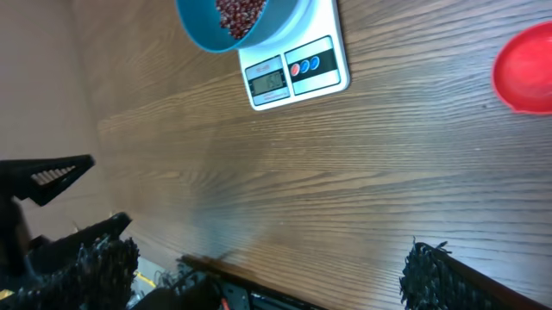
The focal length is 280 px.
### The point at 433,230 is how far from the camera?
Somewhere near 29.5 cm.

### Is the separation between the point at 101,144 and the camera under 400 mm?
no

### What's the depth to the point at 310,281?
It's 41.7 cm away.

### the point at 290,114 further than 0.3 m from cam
yes

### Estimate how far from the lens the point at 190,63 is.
51.8 cm, roughly.

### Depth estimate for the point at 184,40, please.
51.9 cm from the camera.

